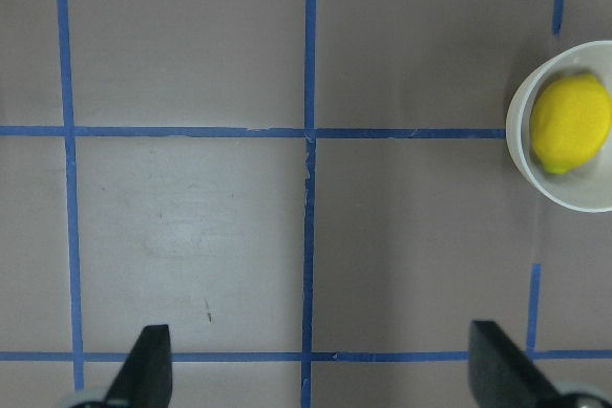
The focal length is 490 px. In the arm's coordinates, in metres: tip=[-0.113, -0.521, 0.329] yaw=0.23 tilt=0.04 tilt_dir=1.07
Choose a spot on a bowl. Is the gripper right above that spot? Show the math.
Bowl: at (583, 190)
Spot straight below the gripper: (284, 187)
Gap right in the image ~ 0.288 m
Gap up in the image ~ -0.005 m
Image right, in the arm's axes = (cos(yaw), sin(yaw)) = (cos(0.23), sin(0.23)) = (0.974, 0.228)
Image up, in the arm's axes = (-sin(yaw), cos(yaw)) = (-0.228, 0.974)
Move = gap right * image right + gap up * image up = 0.288 * (0.974, 0.228) + (-0.005) * (-0.228, 0.974) = (0.282, 0.061) m
New position = tip + move = (-0.113, -0.521) + (0.282, 0.061) = (0.169, -0.460) m
Distance to move = sqrt(0.282**2 + 0.061**2) = 0.289 m
Lined up (within 0.02 m)? 0.289 >= 0.02, so no
